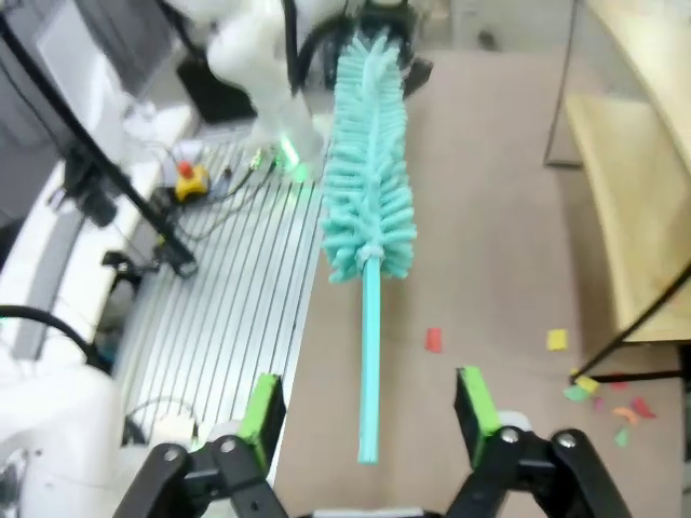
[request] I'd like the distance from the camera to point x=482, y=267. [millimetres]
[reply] The depth is 565 mm.
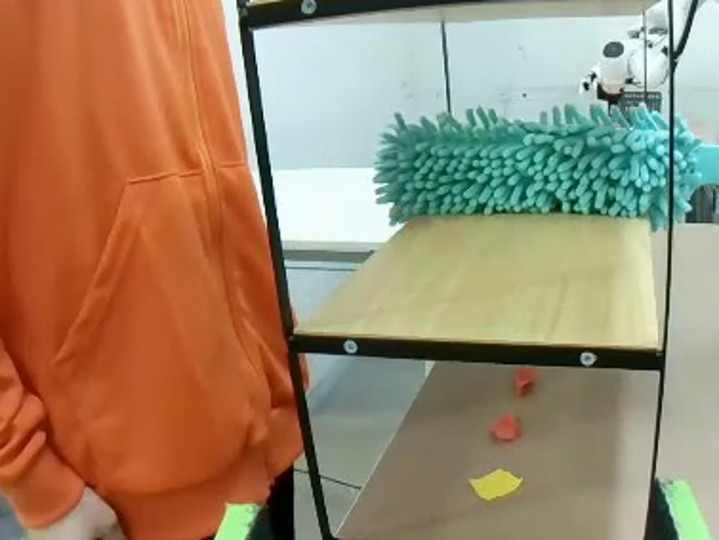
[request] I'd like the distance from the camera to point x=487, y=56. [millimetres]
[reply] The depth is 3455 mm.
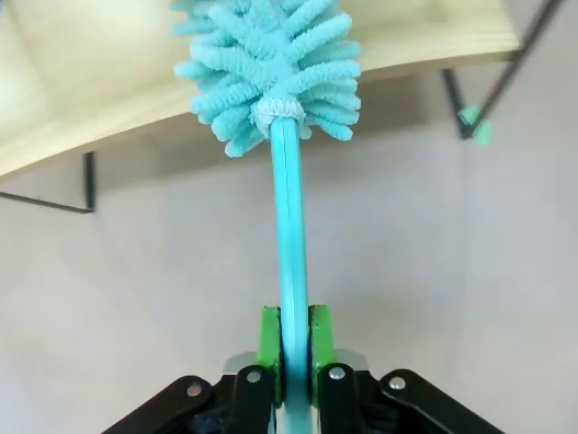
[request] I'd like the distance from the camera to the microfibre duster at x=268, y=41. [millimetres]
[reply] The depth is 139 mm.
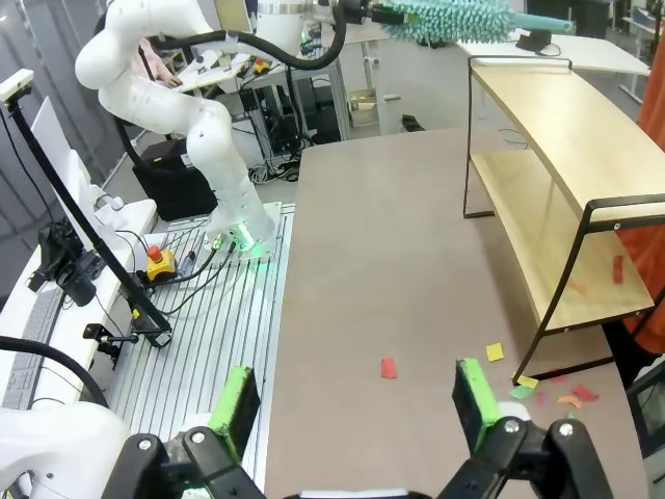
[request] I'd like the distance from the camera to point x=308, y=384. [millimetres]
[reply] The depth is 621 mm.
